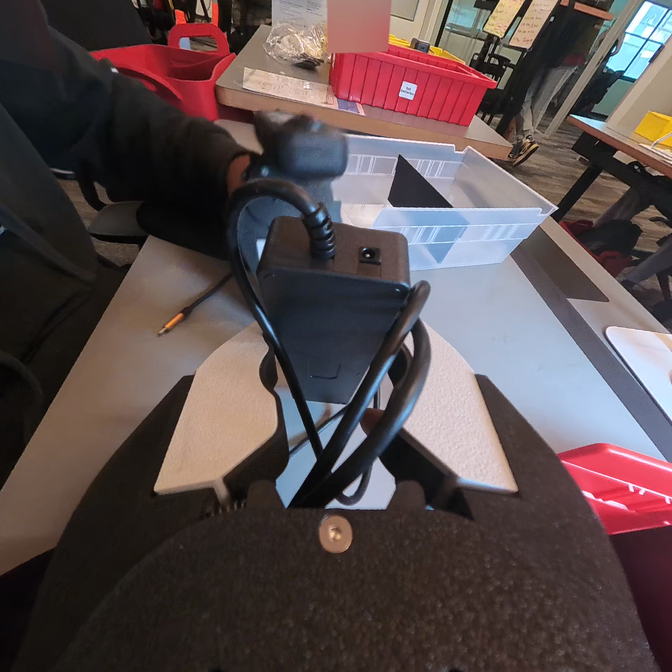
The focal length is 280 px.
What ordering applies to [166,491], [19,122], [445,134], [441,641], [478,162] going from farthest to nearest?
1. [445,134]
2. [478,162]
3. [19,122]
4. [166,491]
5. [441,641]

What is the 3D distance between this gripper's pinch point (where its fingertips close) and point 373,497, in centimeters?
15.4

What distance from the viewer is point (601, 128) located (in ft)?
5.290

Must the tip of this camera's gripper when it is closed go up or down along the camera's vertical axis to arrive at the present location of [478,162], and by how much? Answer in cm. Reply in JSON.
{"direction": "up", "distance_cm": 28.9}

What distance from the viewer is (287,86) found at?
0.706m

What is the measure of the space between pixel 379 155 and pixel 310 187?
301 millimetres

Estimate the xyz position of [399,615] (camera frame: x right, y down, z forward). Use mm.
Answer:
(9, 40, 41)

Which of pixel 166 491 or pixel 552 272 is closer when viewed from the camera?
pixel 166 491

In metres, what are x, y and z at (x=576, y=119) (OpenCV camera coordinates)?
(1.434, -1.294, 1.682)

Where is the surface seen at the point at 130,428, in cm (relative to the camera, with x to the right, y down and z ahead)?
(-15.7, 7.1, 21.5)

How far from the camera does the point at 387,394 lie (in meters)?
0.277

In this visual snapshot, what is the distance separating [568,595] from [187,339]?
294 millimetres

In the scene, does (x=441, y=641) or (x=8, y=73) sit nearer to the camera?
(x=441, y=641)

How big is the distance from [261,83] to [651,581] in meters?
0.999

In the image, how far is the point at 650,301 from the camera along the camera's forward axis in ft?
6.238

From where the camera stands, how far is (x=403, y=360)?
3.93 inches

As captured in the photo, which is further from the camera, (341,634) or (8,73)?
(8,73)

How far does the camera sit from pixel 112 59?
73.0 cm

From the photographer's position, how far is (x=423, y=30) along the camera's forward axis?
4.558 meters

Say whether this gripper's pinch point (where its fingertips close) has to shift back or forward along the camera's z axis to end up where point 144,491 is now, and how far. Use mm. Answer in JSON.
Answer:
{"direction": "back", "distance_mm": 85}

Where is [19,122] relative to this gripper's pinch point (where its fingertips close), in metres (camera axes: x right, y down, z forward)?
(-0.295, -0.191, 0.119)

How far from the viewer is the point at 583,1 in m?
2.138

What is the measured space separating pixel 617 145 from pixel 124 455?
7.509 ft

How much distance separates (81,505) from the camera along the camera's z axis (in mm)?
57

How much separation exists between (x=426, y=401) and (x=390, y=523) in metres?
0.038

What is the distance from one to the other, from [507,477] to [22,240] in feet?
1.142

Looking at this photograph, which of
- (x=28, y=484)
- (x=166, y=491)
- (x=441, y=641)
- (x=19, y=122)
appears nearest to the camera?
(x=441, y=641)
